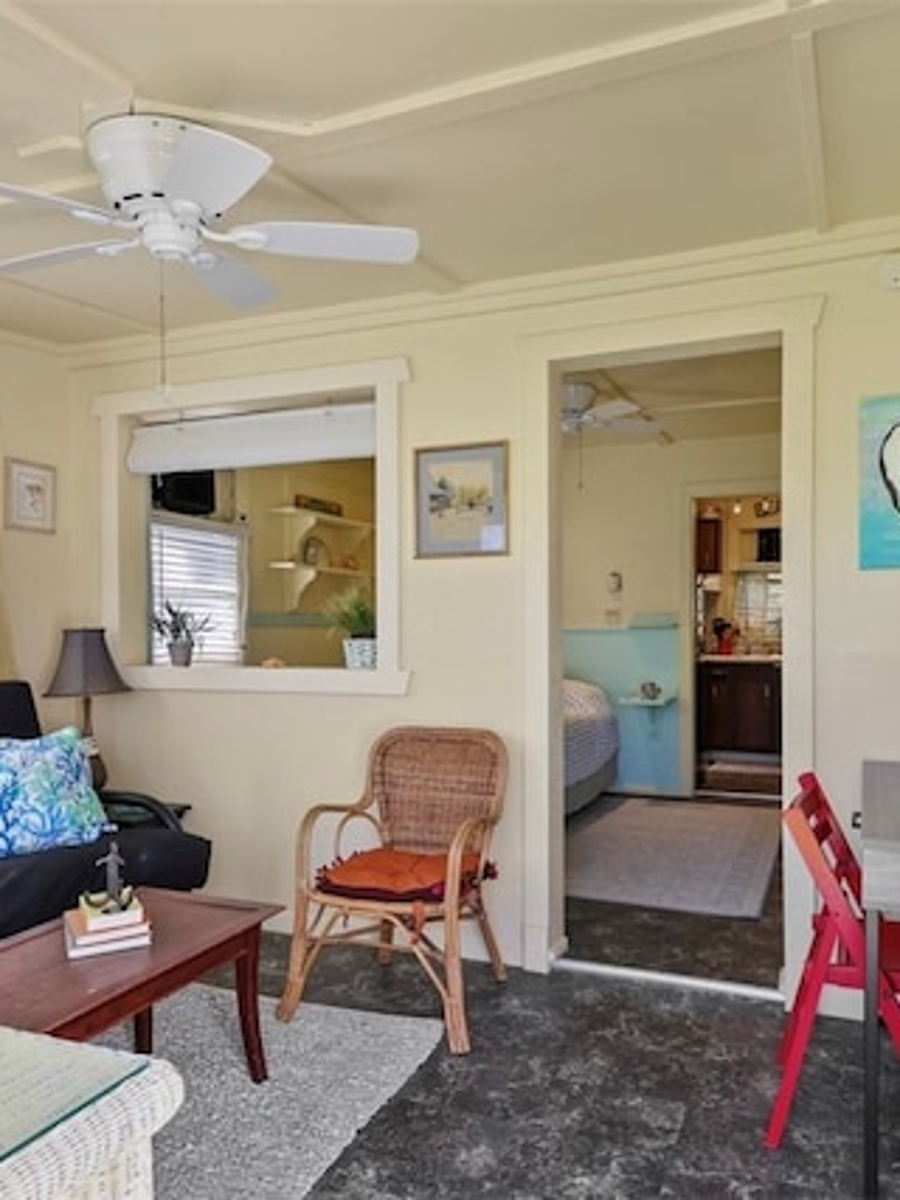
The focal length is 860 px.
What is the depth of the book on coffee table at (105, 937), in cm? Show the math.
Edges: (63, 934), (151, 934)
Actual span ≈ 20.9 cm
Span in pixels = 151 - 63 = 88 px
Distance = focal length * actual span / span in pixels = 860 * 20.9 / 88 = 204.2 cm
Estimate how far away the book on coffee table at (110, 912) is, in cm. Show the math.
Edges: (75, 912), (141, 902)
Actual span ≈ 15.9 cm
Span in pixels = sqrt((141 - 75)^2 + (912 - 902)^2) = 67 px
Distance = focal length * actual span / span in pixels = 860 * 15.9 / 67 = 204.1 cm
